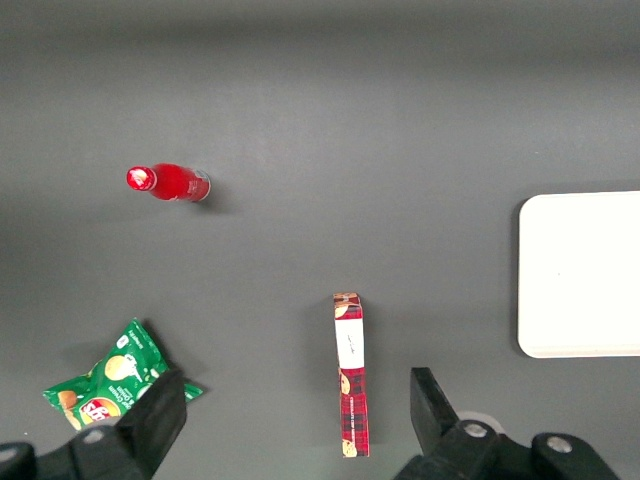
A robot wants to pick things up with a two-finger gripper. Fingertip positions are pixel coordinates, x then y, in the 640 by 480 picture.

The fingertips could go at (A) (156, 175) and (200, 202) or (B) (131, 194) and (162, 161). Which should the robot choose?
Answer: B

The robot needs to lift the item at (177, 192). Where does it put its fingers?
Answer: [[140, 204], [167, 161]]

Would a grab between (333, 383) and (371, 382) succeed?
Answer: Yes

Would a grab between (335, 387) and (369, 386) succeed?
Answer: Yes

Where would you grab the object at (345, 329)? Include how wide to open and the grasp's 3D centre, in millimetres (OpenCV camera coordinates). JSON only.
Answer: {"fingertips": [[333, 377], [370, 375]], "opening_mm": 56, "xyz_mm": [45, 202, 596]}

